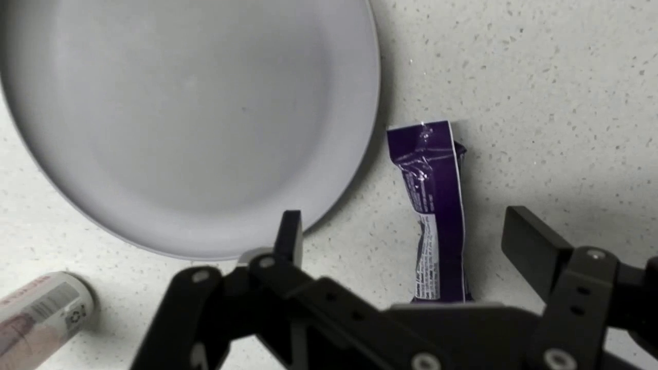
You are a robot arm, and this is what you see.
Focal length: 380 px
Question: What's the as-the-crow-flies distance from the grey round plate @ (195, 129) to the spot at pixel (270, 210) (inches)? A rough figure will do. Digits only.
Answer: 3

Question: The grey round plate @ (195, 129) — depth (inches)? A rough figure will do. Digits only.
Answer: 11

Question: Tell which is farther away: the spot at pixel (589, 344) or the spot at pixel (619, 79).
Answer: spot at pixel (619, 79)

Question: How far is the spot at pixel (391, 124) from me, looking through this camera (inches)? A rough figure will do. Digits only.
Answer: 10

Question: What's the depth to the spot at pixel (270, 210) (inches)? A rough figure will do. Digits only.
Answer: 11

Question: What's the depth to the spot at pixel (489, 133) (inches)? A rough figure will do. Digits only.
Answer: 10

